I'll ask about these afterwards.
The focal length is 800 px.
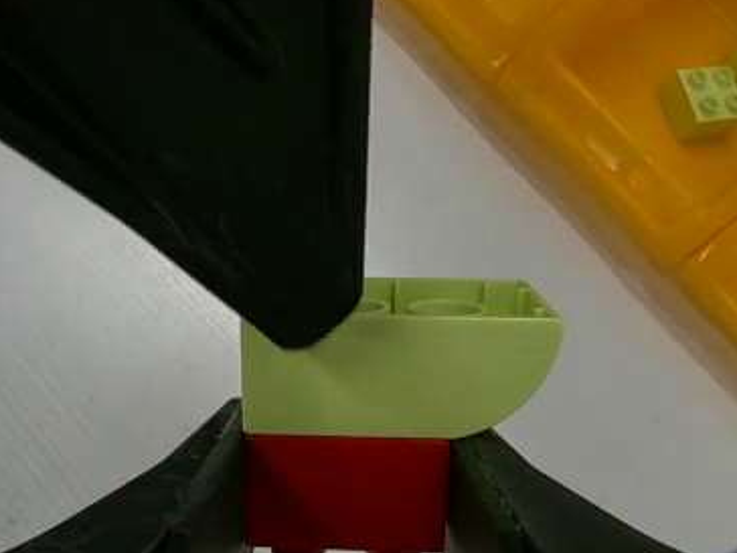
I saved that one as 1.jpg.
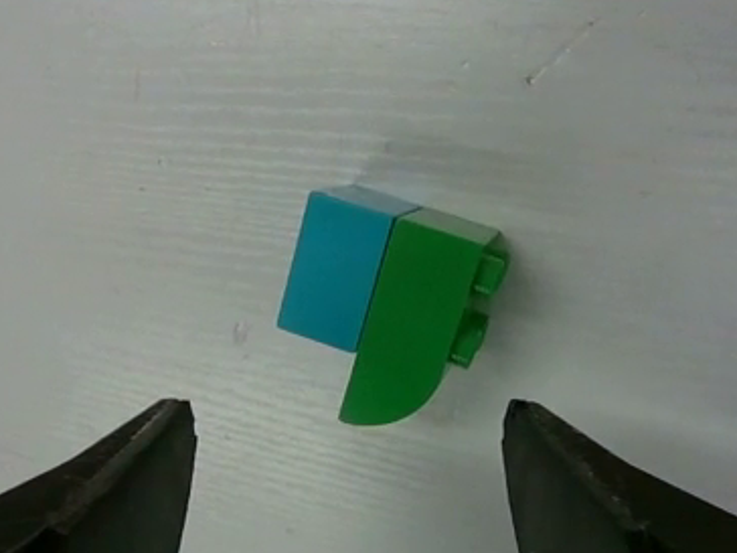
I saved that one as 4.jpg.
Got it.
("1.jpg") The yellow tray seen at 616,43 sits 17.1 in from the camera.
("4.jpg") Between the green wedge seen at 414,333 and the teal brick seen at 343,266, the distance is 0.8 in.
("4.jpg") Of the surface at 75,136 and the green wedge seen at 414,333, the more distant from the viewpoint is the surface at 75,136.
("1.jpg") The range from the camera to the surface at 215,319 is 13.3 in.
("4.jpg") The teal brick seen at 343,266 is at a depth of 6.6 in.
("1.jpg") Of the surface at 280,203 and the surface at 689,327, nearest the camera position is the surface at 280,203.
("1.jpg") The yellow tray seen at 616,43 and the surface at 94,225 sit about 11.3 in from each other.
